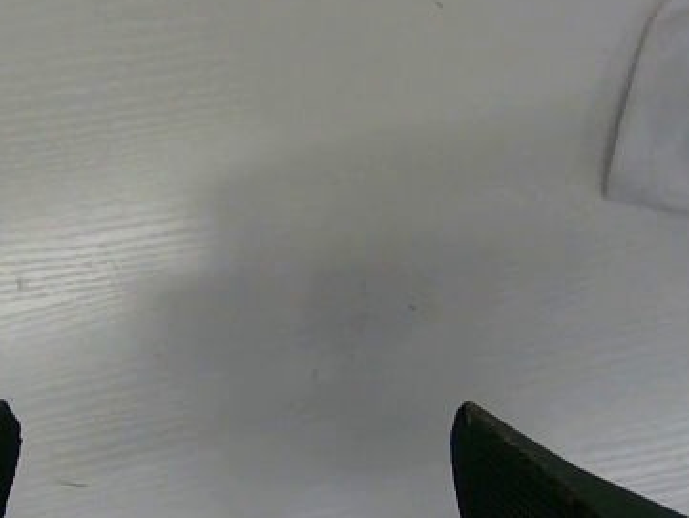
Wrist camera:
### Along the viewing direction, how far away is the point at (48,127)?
0.304 m.

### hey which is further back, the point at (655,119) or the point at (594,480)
The point at (655,119).

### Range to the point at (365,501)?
0.327 m.

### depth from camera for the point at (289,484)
0.322 m.

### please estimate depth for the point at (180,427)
0.314 m.

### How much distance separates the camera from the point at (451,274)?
0.331 m.

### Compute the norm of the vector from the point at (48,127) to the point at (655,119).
0.254 m.

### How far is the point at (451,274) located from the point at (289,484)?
0.115 m.

